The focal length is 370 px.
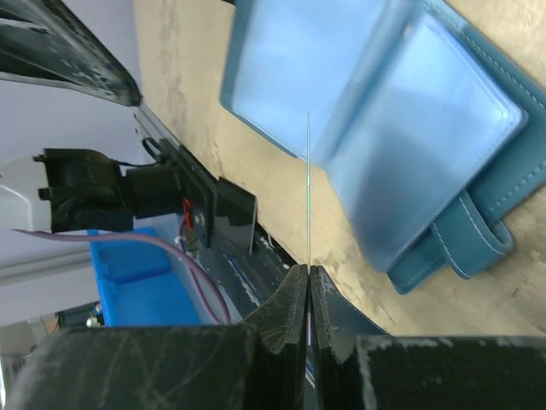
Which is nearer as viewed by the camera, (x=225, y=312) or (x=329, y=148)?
(x=329, y=148)

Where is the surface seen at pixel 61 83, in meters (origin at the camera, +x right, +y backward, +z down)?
(-0.083, -0.156, -0.048)

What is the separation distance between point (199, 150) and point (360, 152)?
0.299 meters

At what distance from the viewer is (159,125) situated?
58.7 cm

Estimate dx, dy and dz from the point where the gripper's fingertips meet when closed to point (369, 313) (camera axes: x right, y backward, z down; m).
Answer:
(0.040, -0.059, 0.034)

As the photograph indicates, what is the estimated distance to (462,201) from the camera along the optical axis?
124mm

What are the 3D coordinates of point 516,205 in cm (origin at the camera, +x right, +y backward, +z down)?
(8.3, -11.8, 0.0)

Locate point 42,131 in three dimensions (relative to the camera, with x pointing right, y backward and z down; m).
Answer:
(-0.380, -0.658, -0.122)

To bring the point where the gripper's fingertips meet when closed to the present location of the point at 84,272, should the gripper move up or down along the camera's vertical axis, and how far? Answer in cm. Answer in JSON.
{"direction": "down", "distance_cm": 10.7}

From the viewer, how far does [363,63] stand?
15.4cm

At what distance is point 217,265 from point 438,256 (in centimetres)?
31.1

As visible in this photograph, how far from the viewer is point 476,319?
0.469ft

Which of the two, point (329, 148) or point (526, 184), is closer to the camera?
point (526, 184)

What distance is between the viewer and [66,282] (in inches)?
31.17

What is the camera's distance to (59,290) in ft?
2.722

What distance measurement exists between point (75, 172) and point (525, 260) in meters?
0.415

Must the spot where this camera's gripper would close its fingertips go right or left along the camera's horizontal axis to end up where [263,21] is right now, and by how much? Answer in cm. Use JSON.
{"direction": "left", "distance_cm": 1.9}

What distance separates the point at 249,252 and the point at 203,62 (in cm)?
19.1

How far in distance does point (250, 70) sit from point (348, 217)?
0.293 ft

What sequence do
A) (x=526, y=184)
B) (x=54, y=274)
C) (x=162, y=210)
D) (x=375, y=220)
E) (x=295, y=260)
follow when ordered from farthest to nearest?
(x=54, y=274)
(x=162, y=210)
(x=295, y=260)
(x=375, y=220)
(x=526, y=184)

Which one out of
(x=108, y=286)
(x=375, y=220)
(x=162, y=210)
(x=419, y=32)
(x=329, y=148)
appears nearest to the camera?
(x=419, y=32)

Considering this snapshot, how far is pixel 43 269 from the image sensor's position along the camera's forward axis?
0.729 meters

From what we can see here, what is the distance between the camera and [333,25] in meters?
0.153

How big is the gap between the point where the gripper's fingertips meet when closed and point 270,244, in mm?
160

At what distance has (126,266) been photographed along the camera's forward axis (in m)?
0.626

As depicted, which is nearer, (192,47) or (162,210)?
(192,47)
